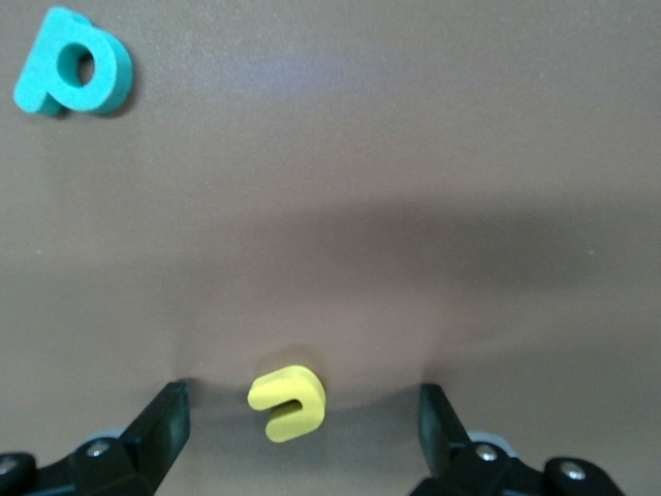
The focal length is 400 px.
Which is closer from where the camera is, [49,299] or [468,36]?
[468,36]

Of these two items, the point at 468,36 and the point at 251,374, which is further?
the point at 251,374

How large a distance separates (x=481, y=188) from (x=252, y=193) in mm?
72

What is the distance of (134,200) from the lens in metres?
0.131

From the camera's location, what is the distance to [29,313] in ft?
0.470

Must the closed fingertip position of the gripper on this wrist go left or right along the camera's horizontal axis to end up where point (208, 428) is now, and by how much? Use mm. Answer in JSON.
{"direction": "left", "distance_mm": 37}

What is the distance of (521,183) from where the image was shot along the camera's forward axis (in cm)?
12.3

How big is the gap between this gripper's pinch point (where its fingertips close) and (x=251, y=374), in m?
0.030

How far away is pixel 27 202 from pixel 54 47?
0.052 m

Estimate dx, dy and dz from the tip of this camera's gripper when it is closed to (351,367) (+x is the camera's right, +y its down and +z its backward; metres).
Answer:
(0.017, -0.018, 0.022)

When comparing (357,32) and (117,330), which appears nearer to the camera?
(357,32)

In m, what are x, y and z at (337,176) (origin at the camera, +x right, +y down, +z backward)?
(0.001, -0.023, -0.125)

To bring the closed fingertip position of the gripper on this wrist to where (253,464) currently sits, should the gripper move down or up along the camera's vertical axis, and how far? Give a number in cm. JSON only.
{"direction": "down", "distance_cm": 2.4}

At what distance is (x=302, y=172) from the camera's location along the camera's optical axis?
126 mm

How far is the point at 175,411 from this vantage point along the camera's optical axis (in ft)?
0.456

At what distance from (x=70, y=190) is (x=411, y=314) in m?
0.121

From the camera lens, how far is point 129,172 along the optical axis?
0.129 m

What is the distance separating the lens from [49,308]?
0.467 feet

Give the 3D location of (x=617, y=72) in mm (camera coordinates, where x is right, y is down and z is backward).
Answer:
(82, -51, -114)

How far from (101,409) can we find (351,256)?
0.373ft

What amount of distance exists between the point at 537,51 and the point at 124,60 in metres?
0.120

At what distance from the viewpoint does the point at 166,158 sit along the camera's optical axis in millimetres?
127

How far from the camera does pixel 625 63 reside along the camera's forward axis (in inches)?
4.45

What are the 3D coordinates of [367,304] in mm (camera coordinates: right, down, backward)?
(12, 18, -135)

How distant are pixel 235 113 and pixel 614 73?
0.365 feet
